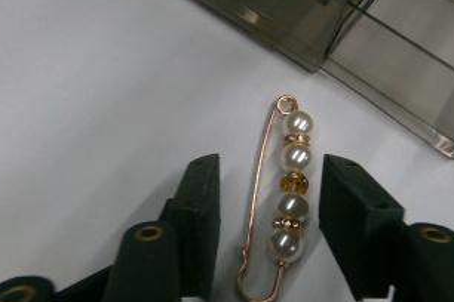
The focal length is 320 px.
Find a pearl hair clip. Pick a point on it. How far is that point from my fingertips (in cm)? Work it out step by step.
Where the fingertips would meet: at (270, 181), depth ≈ 11.4 cm
Pearl hair clip: at (285, 237), depth ≈ 10.3 cm
Ahead = object depth - fingertip depth = 10.3 - 11.4 = -1.1 cm
Right of the fingertips ≈ 0.4 cm
Down from the fingertips ≈ 1.7 cm
Total distance = √(ahead² + right² + down²) = √((-1.1)² + 0.4² + 1.7²) = 2.1 cm
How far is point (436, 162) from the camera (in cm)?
12.6
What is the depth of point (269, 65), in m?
0.135
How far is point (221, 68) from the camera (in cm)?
13.3
